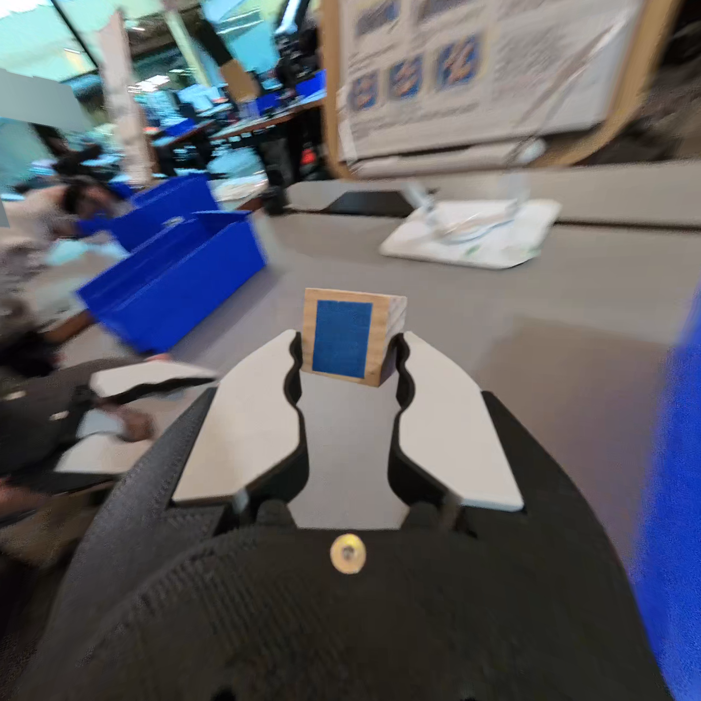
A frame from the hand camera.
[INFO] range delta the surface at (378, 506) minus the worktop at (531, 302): -9.3cm
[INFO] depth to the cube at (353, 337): 12.5cm
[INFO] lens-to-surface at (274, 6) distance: 484.7cm
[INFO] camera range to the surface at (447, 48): 28.8cm
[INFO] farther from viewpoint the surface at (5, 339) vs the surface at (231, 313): The surface at (5, 339)
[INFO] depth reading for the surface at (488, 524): 5.9cm
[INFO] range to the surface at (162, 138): 391.3cm
